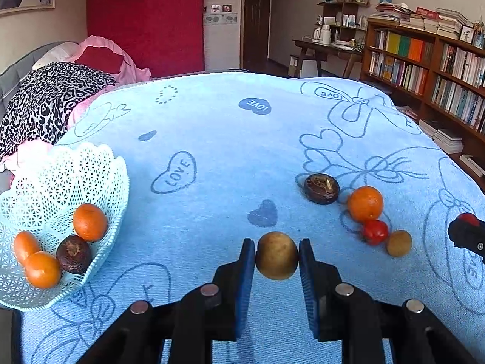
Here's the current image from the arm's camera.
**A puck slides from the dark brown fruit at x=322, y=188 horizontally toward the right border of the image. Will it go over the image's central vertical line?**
No

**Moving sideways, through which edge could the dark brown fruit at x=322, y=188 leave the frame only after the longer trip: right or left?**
Left

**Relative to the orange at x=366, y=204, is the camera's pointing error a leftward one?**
Yes

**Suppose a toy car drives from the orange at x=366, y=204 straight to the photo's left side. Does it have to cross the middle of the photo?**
Yes

